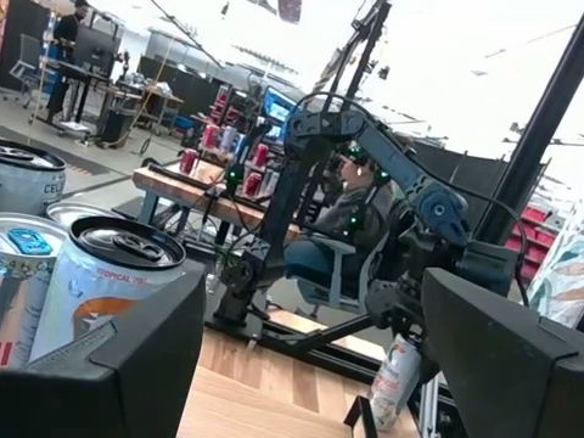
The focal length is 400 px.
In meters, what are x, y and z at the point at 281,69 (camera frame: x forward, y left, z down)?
(5.130, 0.140, -1.937)

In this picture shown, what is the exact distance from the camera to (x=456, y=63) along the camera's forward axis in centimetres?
472.3

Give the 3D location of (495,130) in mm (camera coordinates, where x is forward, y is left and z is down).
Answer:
(4894, -2482, -1077)

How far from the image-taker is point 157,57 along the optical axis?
5.18 metres

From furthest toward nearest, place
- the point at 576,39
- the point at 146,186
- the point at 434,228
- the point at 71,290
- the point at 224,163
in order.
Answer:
the point at 224,163
the point at 146,186
the point at 576,39
the point at 434,228
the point at 71,290

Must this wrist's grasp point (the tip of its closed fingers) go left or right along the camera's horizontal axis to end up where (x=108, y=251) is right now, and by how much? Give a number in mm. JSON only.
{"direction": "left", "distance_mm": 86}

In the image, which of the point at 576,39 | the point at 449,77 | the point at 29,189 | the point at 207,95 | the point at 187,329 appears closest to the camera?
the point at 187,329

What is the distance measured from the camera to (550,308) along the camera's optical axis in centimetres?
241.3

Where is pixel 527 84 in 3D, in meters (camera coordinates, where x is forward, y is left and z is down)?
(4.666, -2.731, -1.563)

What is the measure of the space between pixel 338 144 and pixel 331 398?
42.6 cm

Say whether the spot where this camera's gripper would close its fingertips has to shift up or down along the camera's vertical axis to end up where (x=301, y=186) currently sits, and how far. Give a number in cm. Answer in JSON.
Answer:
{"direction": "up", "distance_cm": 7.6}

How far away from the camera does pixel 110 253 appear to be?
0.549 feet

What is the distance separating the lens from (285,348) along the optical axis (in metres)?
0.73

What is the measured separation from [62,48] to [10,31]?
747 millimetres

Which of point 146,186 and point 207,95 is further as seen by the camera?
point 207,95

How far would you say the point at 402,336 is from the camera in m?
0.61

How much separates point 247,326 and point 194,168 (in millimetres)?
1470

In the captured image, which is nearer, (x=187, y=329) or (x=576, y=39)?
(x=187, y=329)

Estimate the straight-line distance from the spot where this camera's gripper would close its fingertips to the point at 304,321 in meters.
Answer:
0.79

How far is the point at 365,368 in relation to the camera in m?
0.78

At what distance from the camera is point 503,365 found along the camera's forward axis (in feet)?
0.24

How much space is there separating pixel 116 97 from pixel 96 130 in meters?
0.54

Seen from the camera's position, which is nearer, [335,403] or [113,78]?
[335,403]

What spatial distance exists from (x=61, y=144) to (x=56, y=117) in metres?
0.74

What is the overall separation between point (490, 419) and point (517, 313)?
21mm

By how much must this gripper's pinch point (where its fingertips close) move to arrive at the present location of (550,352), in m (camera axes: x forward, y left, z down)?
(-0.046, -0.035, 0.001)

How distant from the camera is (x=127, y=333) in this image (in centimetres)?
6.8
